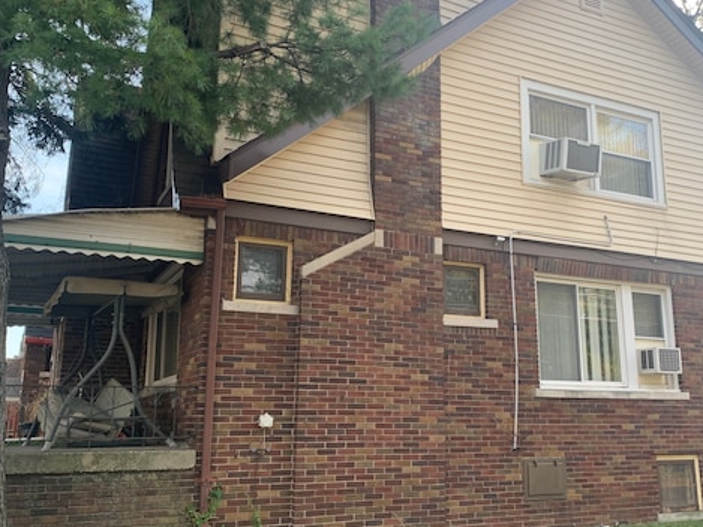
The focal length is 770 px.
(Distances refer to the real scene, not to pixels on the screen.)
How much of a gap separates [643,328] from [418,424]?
4.05 m

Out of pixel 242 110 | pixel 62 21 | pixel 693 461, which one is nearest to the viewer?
pixel 62 21

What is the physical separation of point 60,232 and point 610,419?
22.3 feet

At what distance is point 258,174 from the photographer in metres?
8.04

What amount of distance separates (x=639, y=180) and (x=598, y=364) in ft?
9.40

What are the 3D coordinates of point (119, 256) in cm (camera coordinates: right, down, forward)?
(-218, -6, 738)

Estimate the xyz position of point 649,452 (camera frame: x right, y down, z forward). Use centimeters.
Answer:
(387, 246, 978)

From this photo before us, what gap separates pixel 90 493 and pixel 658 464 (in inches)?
276

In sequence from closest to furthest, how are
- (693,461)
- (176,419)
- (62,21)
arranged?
(62,21) < (176,419) < (693,461)

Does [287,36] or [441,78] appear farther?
[441,78]

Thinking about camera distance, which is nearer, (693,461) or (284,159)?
(284,159)

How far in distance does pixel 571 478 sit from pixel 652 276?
3126 millimetres

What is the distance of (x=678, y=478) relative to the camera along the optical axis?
10.0 m

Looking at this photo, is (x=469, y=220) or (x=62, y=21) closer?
(x=62, y=21)

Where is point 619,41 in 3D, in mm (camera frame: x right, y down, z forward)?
(3953, -3280, 11083)

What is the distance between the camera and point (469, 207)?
9.20 metres

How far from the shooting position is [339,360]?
797cm

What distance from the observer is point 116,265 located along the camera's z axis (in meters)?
8.62

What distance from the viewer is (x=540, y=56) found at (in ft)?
33.7

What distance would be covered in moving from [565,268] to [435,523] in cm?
367

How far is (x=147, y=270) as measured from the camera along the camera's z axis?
926cm

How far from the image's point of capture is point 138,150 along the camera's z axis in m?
11.7

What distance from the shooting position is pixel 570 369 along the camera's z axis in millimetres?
9698
